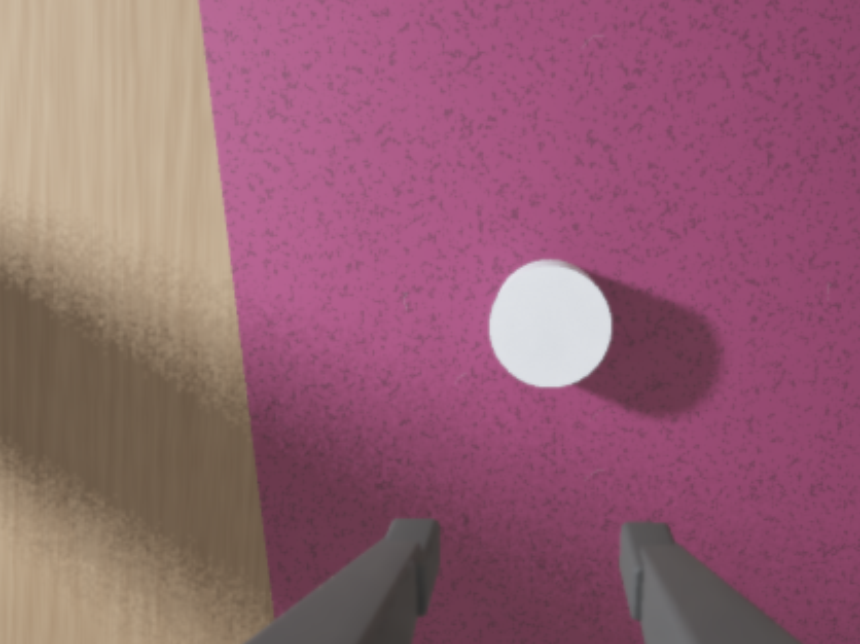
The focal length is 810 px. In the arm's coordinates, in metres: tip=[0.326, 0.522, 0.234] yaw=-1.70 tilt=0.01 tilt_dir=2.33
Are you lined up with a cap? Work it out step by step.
Cap: pixel (550, 324)
Going straight down, the gripper lands at: (536, 364)
Error right in the picture ≈ 0.004 m
Error up in the picture ≈ 0.014 m
Picture right, in the arm's axes = (cos(yaw), sin(yaw)) = (cos(-1.70), sin(-1.70)) = (-0.129, -0.992)
Picture up, in the arm's axes = (-sin(yaw), cos(yaw)) = (0.992, -0.129)
Move = error right × picture right + error up × picture up = 0.004 × (-0.129, -0.992) + 0.014 × (0.992, -0.129) = (0.013, -0.006) m
Target = tip + move = (0.326, 0.522) + (0.013, -0.006) = (0.339, 0.516) m
Distance to move = √(0.013² + (-0.006)²) = 0.014 m
Lined up (within 0.02 m)? 0.014 < 0.02, so yes
